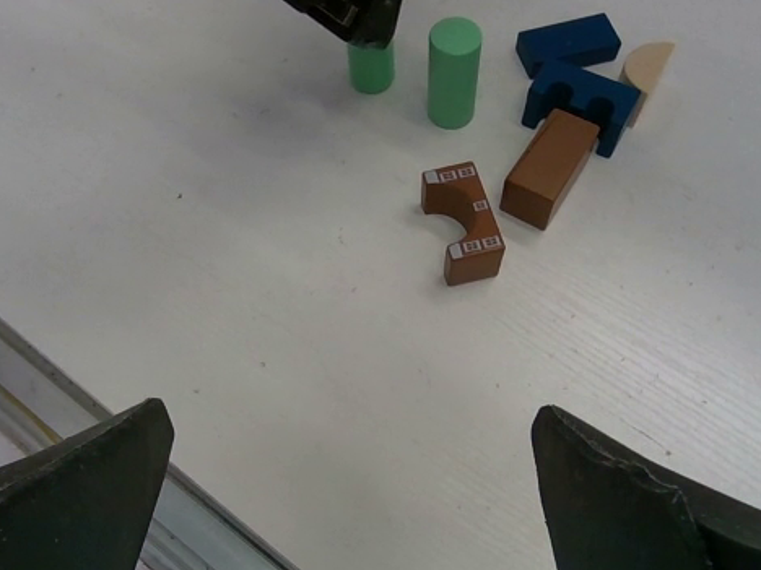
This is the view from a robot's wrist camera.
Counting objects from the left edge of the photo, would the brown block seen at (452, 190) be counted before the blue brick seen at (587, 41)? Answer: yes
Picture a shutter sliding down over the image from the top. Which gets covered first: the brown block seen at (452, 190) or the green cylinder seen at (457, 39)? Answer: the green cylinder
If a scanner bar swept this photo starting at its right side, which would it pass over later, the green cylinder seen at (457, 39) or the blue brick seen at (587, 41)? Answer: the green cylinder
